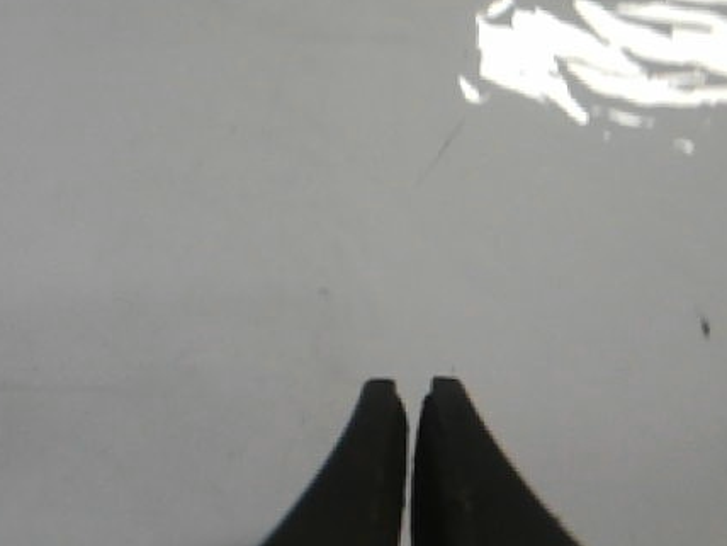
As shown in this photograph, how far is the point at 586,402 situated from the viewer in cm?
16.9

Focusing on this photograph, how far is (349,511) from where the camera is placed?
0.082 m

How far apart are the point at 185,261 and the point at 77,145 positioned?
35 millimetres

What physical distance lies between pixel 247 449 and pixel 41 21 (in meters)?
0.104

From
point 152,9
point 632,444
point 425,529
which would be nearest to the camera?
point 425,529

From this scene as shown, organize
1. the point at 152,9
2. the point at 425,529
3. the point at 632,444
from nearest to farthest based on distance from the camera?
1. the point at 425,529
2. the point at 632,444
3. the point at 152,9

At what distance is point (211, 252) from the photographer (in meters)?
0.177

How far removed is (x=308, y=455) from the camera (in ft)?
0.555

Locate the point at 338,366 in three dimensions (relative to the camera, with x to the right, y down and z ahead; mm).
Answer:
(-5, 19, 172)

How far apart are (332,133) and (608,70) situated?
0.064 metres

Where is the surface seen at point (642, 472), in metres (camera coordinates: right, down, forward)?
(0.055, 0.039, 0.166)

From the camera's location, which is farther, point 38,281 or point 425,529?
point 38,281

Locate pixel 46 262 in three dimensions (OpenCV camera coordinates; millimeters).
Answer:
(-65, -2, 177)

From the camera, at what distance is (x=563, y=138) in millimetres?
180

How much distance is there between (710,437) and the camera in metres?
0.167

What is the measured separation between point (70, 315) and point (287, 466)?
54mm

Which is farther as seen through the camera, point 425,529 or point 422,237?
point 422,237

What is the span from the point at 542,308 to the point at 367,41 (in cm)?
7.1

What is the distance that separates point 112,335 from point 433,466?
3.99 inches

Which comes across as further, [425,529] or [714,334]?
[714,334]

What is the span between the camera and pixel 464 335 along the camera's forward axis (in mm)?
173

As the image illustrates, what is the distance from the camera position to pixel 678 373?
0.557 ft

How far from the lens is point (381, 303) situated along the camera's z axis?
0.175m
